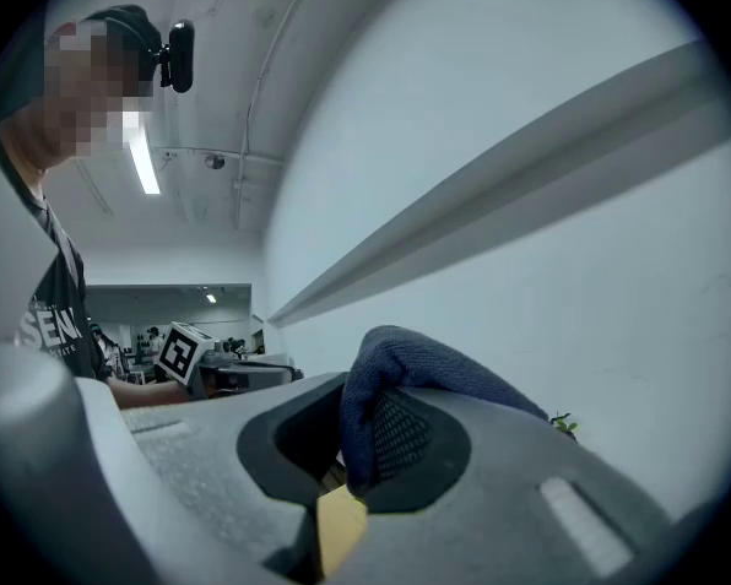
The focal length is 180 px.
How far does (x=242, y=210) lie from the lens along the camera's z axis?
236.3cm

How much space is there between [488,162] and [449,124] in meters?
0.137

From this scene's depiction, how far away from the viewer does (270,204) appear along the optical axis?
226.8 centimetres

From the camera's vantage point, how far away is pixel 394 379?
9.2cm

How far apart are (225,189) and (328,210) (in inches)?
95.21

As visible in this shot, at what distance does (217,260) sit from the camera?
8.159 feet

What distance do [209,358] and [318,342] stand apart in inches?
48.23

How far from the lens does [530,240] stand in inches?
13.82

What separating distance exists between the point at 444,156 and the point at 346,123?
0.646m

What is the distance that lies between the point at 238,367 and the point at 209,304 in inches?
241.87

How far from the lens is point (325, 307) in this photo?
1.244m

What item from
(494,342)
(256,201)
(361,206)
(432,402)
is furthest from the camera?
(256,201)

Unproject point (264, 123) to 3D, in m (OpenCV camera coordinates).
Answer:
(-0.987, -1.635, 1.261)

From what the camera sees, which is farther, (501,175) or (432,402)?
(501,175)

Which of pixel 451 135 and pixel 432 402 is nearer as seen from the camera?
pixel 432 402

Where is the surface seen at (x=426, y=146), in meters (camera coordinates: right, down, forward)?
(0.158, -0.373, 0.386)

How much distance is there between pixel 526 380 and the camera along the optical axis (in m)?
0.365

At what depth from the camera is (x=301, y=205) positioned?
1.169 m

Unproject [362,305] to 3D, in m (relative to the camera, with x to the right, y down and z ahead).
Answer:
(-0.015, 0.066, 0.902)

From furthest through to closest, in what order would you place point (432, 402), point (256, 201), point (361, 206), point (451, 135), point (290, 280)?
point (256, 201) → point (290, 280) → point (361, 206) → point (451, 135) → point (432, 402)

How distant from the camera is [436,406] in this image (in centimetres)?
7.0

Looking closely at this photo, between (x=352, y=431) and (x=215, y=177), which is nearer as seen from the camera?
(x=352, y=431)

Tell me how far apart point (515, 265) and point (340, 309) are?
886 millimetres
